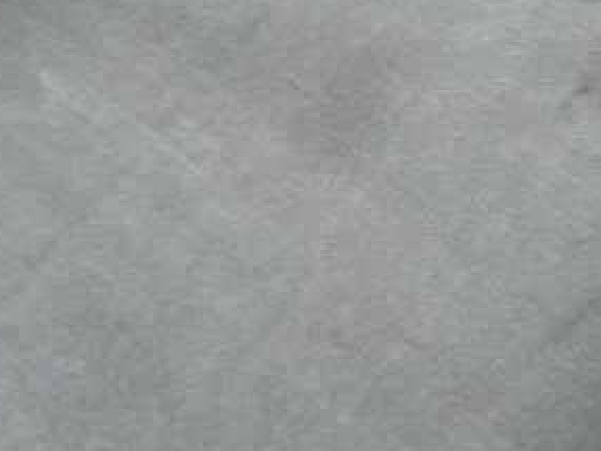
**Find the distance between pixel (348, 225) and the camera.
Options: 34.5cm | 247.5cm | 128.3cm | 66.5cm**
34.5cm

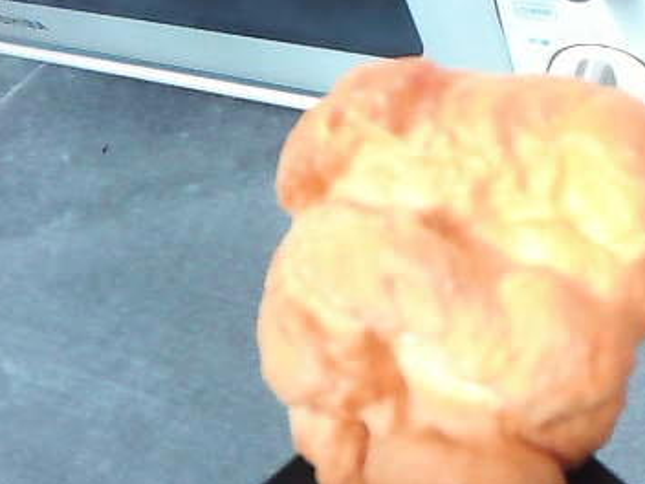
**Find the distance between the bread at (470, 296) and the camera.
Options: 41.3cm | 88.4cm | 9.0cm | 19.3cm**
9.0cm

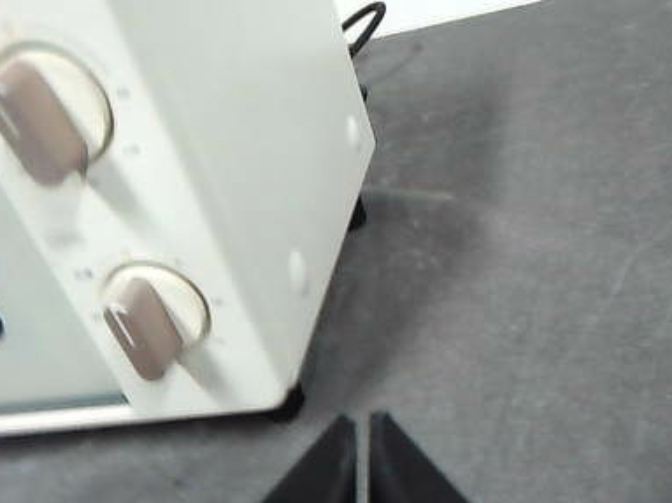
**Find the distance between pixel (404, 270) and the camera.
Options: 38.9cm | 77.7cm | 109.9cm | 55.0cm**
38.9cm

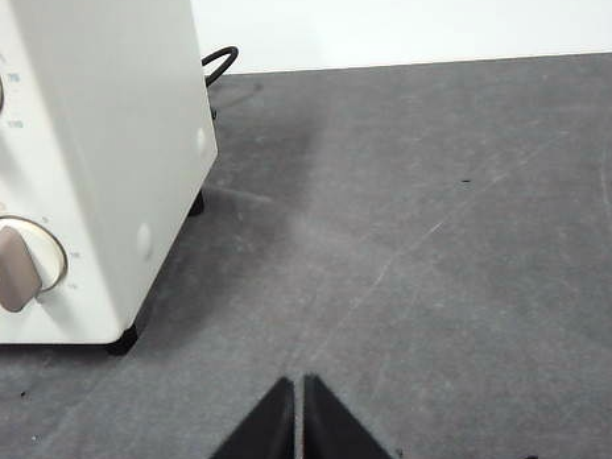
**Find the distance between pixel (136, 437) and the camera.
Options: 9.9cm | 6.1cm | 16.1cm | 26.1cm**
26.1cm

